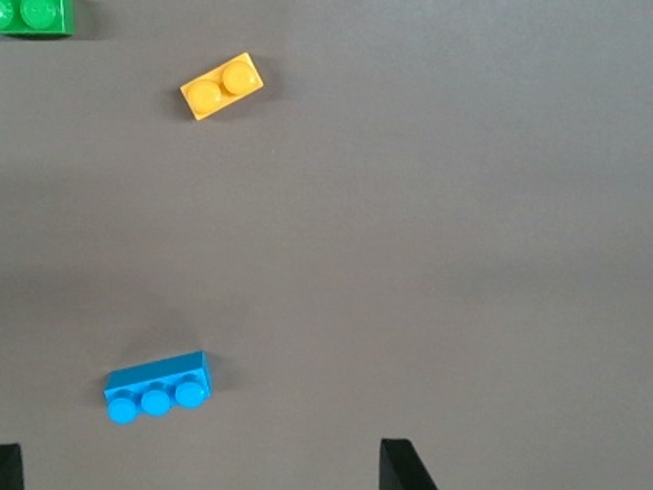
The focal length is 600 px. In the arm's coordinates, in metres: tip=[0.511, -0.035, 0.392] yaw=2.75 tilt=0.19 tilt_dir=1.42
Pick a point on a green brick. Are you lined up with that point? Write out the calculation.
Green brick: pixel (14, 14)
Spot straight below the gripper: (211, 177)
Offset right in the picture: about -0.146 m
Offset up in the picture: about 0.139 m
Picture right, in the arm's axes = (cos(yaw), sin(yaw)) = (cos(2.75), sin(2.75)) = (-0.924, 0.382)
Picture up, in the arm's axes = (-sin(yaw), cos(yaw)) = (-0.382, -0.924)
Move = offset right * picture right + offset up * picture up = -0.146 * (-0.924, 0.382) + 0.139 * (-0.382, -0.924) = (0.082, -0.184) m
Goal = tip + move = (0.511, -0.035) + (0.082, -0.184) = (0.593, -0.219) m
Length of the move = sqrt(0.082^2 + (-0.184)^2) = 0.201 m
Lined up (within 0.02 m)? 0.201 >= 0.02, so no
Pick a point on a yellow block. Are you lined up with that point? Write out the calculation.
Yellow block: pixel (235, 78)
Spot straight below the gripper: (211, 177)
Offset right in the picture: about 0.022 m
Offset up in the picture: about 0.088 m
Picture right, in the arm's axes = (cos(yaw), sin(yaw)) = (cos(2.75), sin(2.75)) = (-0.924, 0.382)
Picture up, in the arm's axes = (-sin(yaw), cos(yaw)) = (-0.382, -0.924)
Move = offset right * picture right + offset up * picture up = 0.022 * (-0.924, 0.382) + 0.088 * (-0.382, -0.924) = (-0.054, -0.073) m
Goal = tip + move = (0.511, -0.035) + (-0.054, -0.073) = (0.457, -0.108) m
Length of the move = sqrt((-0.054)^2 + (-0.073)^2) = 0.091 m
Lined up (within 0.02 m)? 0.091 >= 0.02, so no
